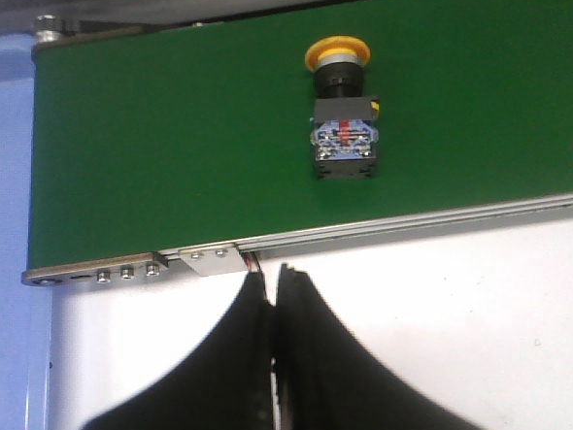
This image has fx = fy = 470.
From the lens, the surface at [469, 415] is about 0.304 m away.
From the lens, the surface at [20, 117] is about 0.379 m away.
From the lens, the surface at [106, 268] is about 0.272 m away.
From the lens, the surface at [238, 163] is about 0.286 m away.
